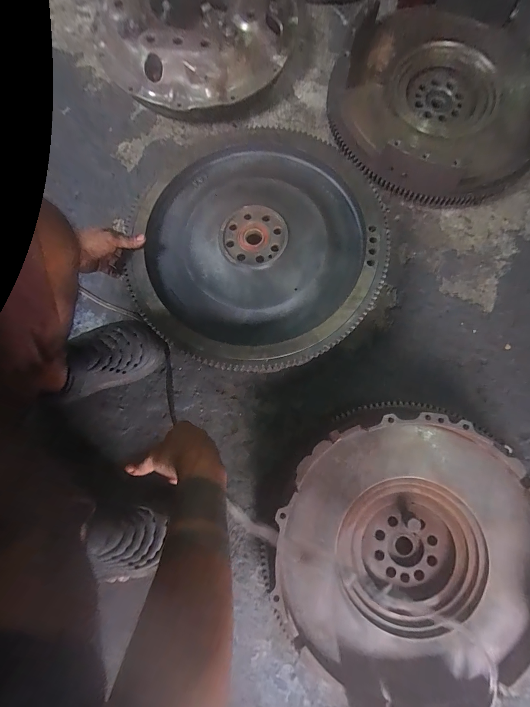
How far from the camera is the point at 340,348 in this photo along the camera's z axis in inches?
24.59

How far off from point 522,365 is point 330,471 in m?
0.449

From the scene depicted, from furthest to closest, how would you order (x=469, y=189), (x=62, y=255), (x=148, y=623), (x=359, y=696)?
(x=469, y=189) → (x=359, y=696) → (x=62, y=255) → (x=148, y=623)

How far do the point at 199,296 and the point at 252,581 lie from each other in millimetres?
523

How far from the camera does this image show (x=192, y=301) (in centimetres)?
57.5

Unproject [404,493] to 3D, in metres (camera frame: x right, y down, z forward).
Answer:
(0.244, 0.246, 0.540)

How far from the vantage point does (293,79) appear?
74.2cm

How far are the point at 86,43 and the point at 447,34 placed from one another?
2.817ft

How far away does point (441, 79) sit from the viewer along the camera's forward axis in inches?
28.34

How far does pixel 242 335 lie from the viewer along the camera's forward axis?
54.2 centimetres

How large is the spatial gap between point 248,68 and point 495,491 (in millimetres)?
927

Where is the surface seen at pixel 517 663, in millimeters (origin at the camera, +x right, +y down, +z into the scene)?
(387, 476, 471)

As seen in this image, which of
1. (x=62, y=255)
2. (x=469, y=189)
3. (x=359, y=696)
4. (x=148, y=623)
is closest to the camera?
(x=148, y=623)

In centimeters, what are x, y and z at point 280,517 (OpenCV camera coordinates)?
(2.5, 25.7, 48.8)

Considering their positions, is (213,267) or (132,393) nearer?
(213,267)

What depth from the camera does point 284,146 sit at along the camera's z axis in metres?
0.613

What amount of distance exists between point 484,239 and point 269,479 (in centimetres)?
67.3

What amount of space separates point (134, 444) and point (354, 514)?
1.401 feet

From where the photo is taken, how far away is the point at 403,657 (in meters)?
0.488

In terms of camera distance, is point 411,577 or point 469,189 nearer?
point 411,577

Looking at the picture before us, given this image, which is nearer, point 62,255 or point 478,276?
point 62,255

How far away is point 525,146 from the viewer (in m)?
0.620

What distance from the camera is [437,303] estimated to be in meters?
0.646
